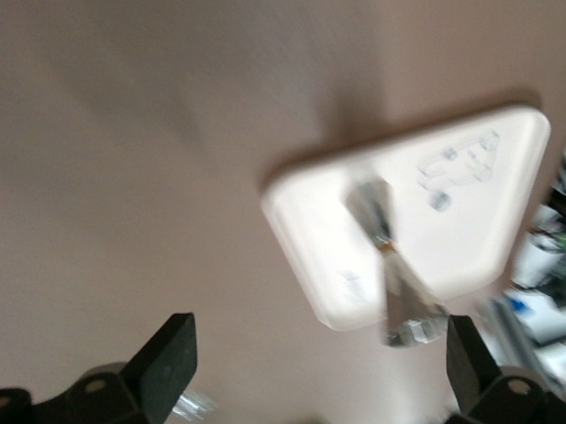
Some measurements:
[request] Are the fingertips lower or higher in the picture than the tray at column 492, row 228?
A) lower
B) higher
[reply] A)
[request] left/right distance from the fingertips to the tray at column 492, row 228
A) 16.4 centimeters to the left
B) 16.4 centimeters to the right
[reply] B)
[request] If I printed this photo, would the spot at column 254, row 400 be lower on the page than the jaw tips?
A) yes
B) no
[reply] A)
